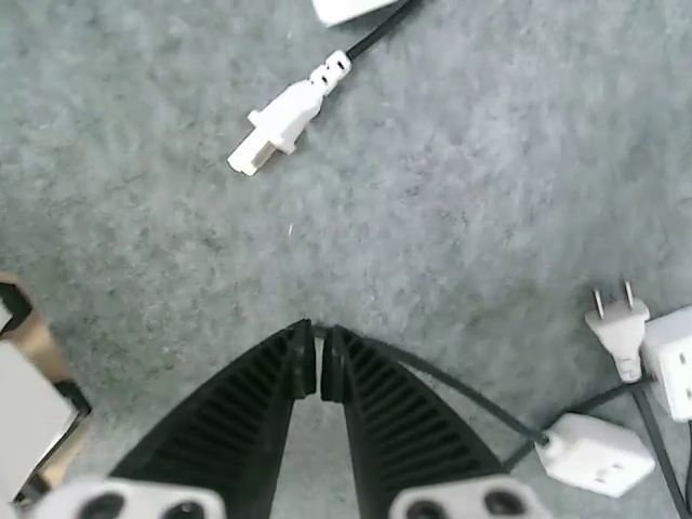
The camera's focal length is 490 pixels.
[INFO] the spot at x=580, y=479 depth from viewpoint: 9.3in
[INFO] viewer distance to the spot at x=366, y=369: 4.5in
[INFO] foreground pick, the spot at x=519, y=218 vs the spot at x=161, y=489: The spot at x=161, y=489
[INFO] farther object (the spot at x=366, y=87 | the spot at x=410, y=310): The spot at x=410, y=310
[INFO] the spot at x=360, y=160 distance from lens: 7.5in
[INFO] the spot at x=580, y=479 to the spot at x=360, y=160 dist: 7.3in
